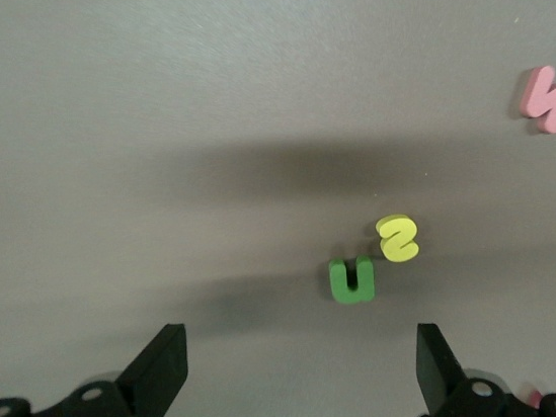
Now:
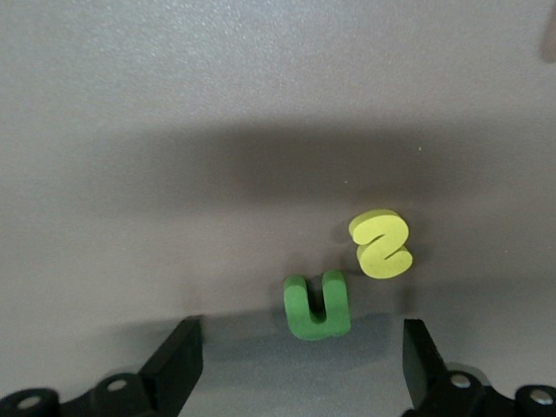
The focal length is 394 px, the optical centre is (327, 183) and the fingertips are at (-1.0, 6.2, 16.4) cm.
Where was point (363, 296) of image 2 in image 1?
[383, 273]
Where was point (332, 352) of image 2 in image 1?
[362, 312]
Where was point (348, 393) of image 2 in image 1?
[372, 343]
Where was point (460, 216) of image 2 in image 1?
[452, 219]
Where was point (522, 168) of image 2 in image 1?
[495, 188]
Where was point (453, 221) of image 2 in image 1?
[447, 223]
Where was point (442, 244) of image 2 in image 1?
[439, 239]
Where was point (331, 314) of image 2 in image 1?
[361, 285]
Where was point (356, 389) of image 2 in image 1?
[378, 340]
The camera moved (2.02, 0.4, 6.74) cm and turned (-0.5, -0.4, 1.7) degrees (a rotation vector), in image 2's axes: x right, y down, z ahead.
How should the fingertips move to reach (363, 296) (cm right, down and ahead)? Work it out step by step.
Match in image 1: (383, 273)
Lens distortion: small
Without the rotation = (383, 273) rotated by (0.5, 0.4, -1.7) degrees = (388, 268)
Disparity in y = 268 - 296 = -28 px
Pixels from centre = 268 - 183 = 85 px
Depth = (focal length · move down - pixels from centre · move ahead) / disparity = (394 · 0.4 - 85 · 6.74) / (-28) = (157.6 - 572.9) / (-28) = -415.3 / (-28) = 14.8 cm
Right of the camera = (x - centre x) · depth / focal length = (363 - 327) · 14.8 / 394 = 1.4 cm
Down from the camera = (y - centre y) · depth / focal length = (296 - 183) · 14.8 / 394 = 4.2 cm
Offset = (right, down, depth) - fingertips = (1.4, 4.2, 14.8) - (-1.0, 6.2, 16.4) = (2.4, -2.0, -1.6) cm
Between the fingers? no
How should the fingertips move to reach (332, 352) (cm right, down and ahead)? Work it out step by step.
Match in image 1: (362, 312)
Lens distortion: small
Without the rotation = (362, 312) rotated by (0.5, 0.4, -1.7) degrees = (368, 307)
Disparity in y = 307 - 352 = -45 px
Pixels from centre = 307 - 183 = 124 px
Depth = (focal length · move down - pixels from centre · move ahead) / disparity = (394 · 0.4 - 124 · 6.74) / (-45) = (157.6 - 835.76) / (-45) = -678.16 / (-45) = 15.1 cm
Right of the camera = (x - centre x) · depth / focal length = (332 - 327) · 15.1 / 394 = 0.2 cm
Down from the camera = (y - centre y) · depth / focal length = (352 - 183) · 15.1 / 394 = 6.5 cm
Offset = (right, down, depth) - fingertips = (0.2, 6.5, 15.1) - (-1.0, 6.2, 16.4) = (1.2, 0.3, -1.3) cm
Between the fingers? yes
